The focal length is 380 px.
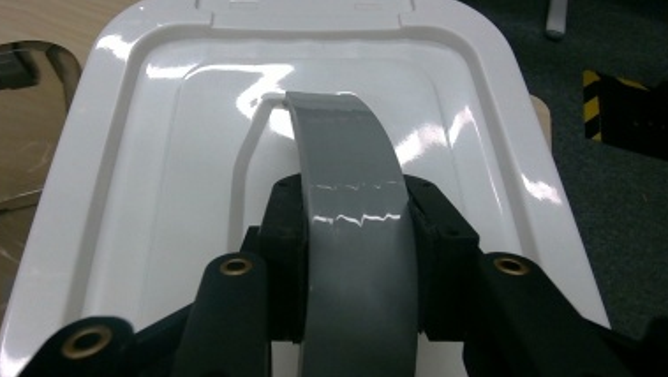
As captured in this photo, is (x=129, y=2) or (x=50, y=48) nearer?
(x=50, y=48)

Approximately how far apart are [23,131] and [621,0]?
7.257 feet

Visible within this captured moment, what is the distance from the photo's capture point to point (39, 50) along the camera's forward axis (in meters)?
0.234

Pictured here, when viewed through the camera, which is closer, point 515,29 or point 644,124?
point 644,124

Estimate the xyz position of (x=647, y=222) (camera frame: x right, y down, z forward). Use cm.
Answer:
(91.2, 9.9, 114.7)

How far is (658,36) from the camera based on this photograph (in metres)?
1.597

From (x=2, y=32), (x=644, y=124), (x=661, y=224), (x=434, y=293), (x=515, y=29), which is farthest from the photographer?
(x=515, y=29)

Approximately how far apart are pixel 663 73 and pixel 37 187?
1943 mm

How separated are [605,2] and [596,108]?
0.685 meters

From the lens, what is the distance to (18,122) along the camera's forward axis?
30.2cm

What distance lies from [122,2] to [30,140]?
9.16 inches

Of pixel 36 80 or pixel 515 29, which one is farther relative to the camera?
pixel 515 29

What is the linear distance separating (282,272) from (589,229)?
127.0 cm

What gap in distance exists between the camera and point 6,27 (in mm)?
418

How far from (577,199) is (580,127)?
11.65 inches

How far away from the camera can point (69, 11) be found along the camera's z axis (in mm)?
441

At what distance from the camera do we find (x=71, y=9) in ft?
1.453

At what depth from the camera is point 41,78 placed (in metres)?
0.256

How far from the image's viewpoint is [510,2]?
1621 mm

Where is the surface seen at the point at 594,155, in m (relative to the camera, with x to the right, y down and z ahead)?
(0.835, -0.105, 1.251)

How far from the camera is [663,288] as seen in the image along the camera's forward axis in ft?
3.448

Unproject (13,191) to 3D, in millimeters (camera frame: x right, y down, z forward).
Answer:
(-279, 2, 320)

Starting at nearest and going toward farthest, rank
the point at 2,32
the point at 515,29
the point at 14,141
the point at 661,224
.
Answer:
1. the point at 14,141
2. the point at 2,32
3. the point at 661,224
4. the point at 515,29
